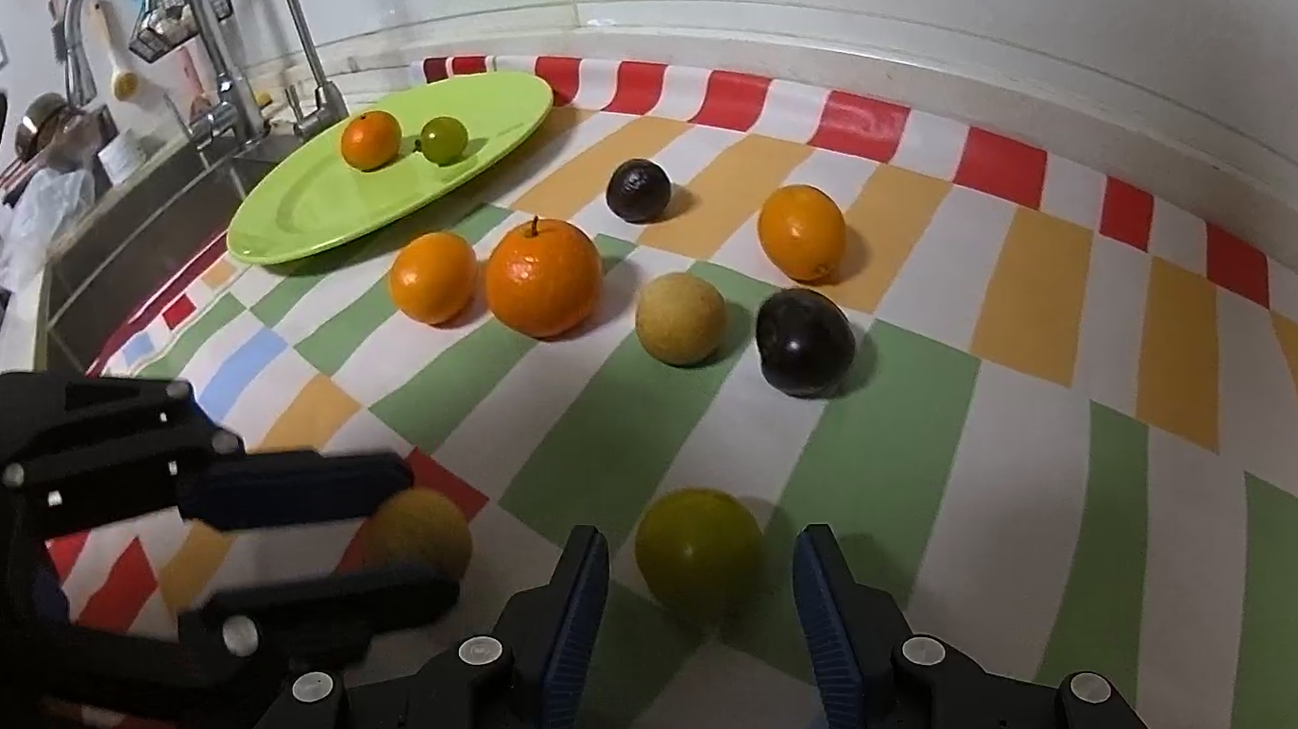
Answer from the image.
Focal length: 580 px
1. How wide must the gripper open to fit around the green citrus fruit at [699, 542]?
2.9 centimeters
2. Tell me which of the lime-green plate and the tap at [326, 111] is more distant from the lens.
the tap
